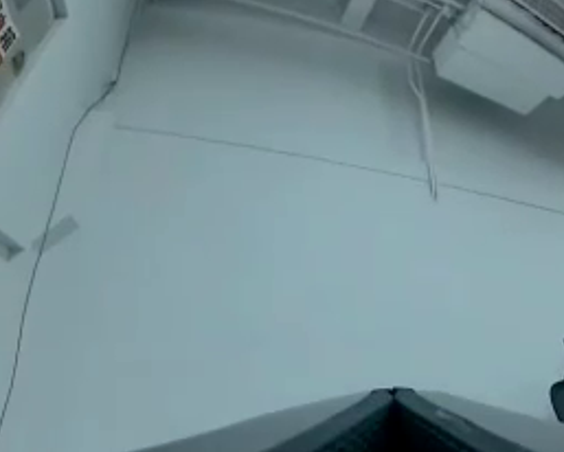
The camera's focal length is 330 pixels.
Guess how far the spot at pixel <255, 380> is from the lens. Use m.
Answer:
1.145
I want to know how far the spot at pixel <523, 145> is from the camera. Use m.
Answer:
1.699
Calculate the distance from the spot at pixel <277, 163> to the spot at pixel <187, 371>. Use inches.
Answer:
34.7
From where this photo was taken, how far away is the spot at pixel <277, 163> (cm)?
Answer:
143.4
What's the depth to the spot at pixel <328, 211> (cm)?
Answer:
138.9
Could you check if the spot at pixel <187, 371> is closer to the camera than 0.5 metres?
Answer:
no
